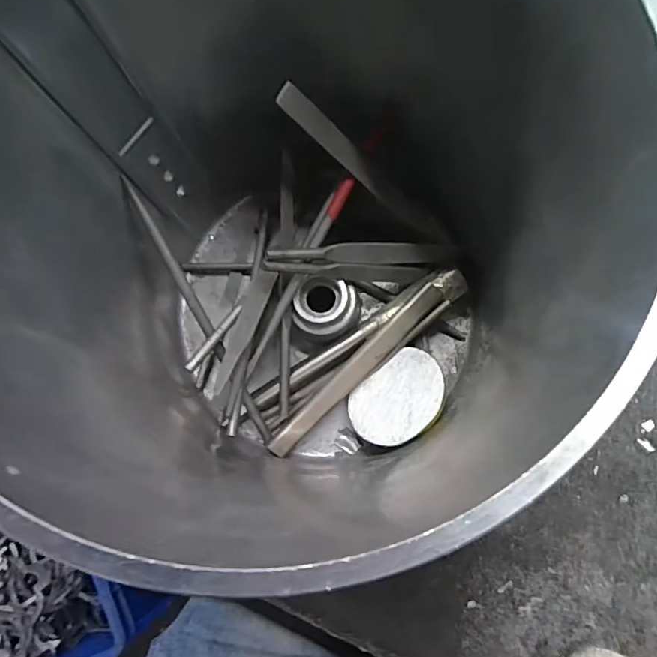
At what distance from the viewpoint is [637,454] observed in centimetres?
24.7

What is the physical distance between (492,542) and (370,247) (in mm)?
165

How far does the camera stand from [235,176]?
10.06 inches

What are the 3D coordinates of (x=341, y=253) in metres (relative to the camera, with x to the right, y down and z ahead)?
(0.007, -0.033, 0.223)

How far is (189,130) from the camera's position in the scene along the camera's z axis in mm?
217

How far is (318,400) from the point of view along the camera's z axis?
9.27 inches

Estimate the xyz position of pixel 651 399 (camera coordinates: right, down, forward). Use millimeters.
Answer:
(177, 39, 252)

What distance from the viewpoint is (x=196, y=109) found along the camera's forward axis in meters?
0.21

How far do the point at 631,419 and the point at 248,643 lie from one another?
299 millimetres

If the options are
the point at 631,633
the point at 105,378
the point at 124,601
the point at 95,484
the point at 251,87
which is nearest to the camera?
the point at 95,484

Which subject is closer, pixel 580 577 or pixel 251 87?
pixel 251 87

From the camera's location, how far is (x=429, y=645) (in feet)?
0.79

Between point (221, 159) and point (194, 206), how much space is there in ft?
0.09

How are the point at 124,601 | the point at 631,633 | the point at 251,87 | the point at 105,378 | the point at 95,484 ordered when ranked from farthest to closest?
1. the point at 124,601
2. the point at 631,633
3. the point at 251,87
4. the point at 105,378
5. the point at 95,484

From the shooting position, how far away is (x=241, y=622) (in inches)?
13.90

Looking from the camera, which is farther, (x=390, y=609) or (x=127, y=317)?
(x=390, y=609)

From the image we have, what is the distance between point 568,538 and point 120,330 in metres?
0.24

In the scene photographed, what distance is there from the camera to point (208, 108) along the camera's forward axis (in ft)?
0.69

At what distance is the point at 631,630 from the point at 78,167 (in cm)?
32.6

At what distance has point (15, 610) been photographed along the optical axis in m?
0.71

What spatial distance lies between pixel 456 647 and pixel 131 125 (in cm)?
27.9

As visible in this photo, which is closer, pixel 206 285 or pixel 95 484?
pixel 95 484

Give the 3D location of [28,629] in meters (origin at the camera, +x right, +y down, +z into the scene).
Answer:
(-0.432, 0.438, 0.718)
